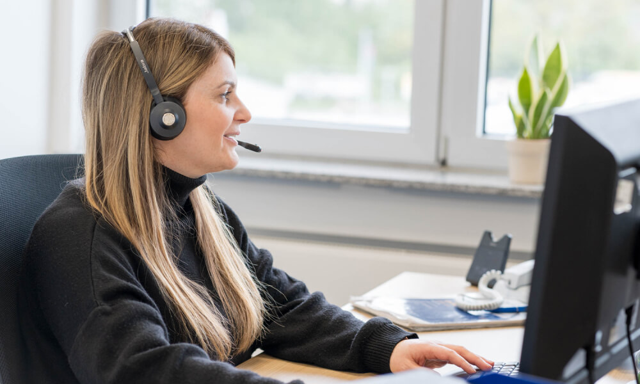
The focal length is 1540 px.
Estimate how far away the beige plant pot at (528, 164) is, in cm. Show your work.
Edge pixels: (528, 139), (528, 185)
Real span across the view: about 8.3 cm
Span in the image = 185 - 139 = 46 px
Depth = focal length * real span / span in the image = 1540 * 8.3 / 46 = 277.9 cm
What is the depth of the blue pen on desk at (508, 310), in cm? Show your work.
Edge pixels: (489, 311), (526, 308)
Real span across the view: about 5.7 cm
Span in the image = sqrt((526 - 489)^2 + (311 - 308)^2) = 37 px
Depth = focal length * real span / span in the image = 1540 * 5.7 / 37 = 237.2 cm
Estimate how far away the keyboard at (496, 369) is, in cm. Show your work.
Edge pixels: (451, 374), (518, 369)
Real span across the view: about 8.9 cm
Span in the image = sqrt((518 - 451)^2 + (374 - 369)^2) = 67 px
Depth = focal length * real span / span in the image = 1540 * 8.9 / 67 = 204.6 cm
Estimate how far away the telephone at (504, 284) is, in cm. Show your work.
Edge pixels: (455, 300), (531, 281)
Real span across the view: about 12.2 cm
Span in the image = sqrt((531 - 455)^2 + (300 - 281)^2) = 78 px
Depth = focal length * real span / span in the image = 1540 * 12.2 / 78 = 240.9 cm
